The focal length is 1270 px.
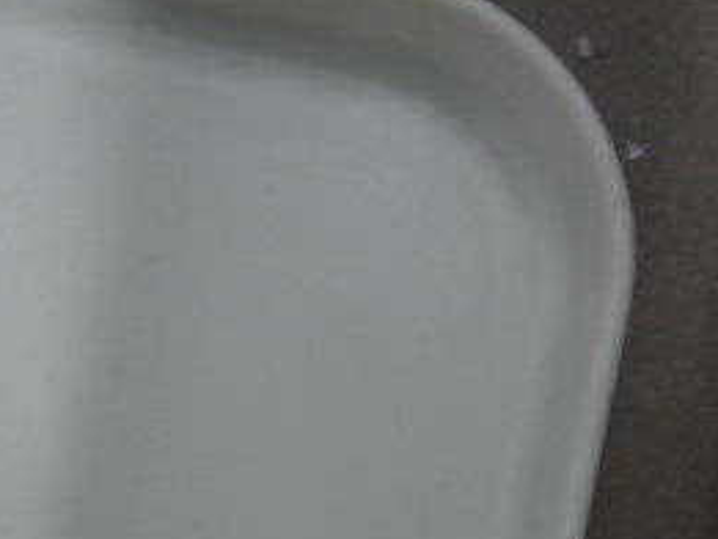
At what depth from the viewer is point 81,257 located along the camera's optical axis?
0.16m

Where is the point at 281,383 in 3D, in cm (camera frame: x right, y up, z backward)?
(-1.0, -1.4, -16.1)

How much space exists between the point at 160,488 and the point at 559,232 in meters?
0.06

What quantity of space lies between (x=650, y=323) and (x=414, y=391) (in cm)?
3.2

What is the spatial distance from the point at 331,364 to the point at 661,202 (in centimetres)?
4.8

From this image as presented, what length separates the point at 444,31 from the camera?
0.567 ft

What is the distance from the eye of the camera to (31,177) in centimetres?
16.3

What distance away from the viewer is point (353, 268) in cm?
16.5

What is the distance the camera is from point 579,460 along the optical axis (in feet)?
0.53

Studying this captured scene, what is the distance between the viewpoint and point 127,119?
0.545 feet

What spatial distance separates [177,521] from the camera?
6.14 inches

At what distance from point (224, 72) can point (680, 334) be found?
6.8 cm

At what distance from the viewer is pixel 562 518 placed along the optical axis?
161mm

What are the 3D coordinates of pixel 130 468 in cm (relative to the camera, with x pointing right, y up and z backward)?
(-2.9, -2.5, -15.7)

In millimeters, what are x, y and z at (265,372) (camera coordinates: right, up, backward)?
(-12, -13, -161)

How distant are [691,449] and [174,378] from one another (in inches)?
2.60

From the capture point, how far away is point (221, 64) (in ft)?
0.56
